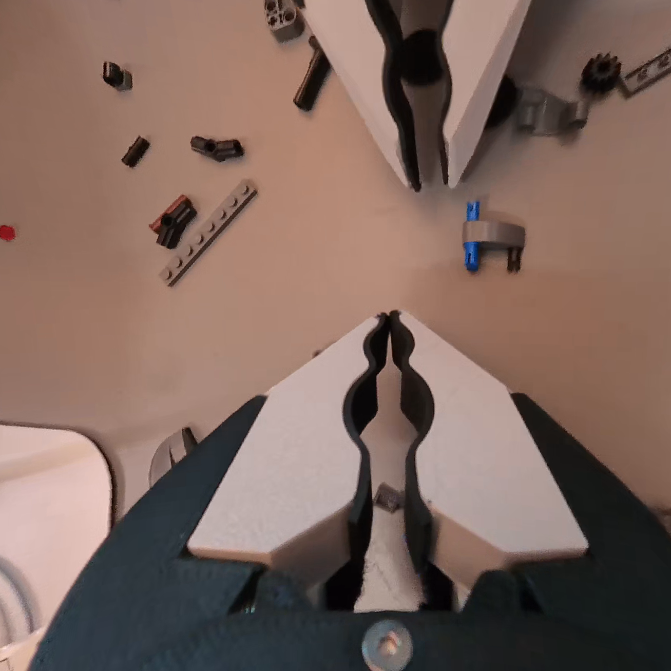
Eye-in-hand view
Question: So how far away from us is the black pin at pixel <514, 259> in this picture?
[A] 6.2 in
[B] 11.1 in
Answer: A

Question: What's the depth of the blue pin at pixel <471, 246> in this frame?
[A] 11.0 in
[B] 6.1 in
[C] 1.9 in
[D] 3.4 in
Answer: B

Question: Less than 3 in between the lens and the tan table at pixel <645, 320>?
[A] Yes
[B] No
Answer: B

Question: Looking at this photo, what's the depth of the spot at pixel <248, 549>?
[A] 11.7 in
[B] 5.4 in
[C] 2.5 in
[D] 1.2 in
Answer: C

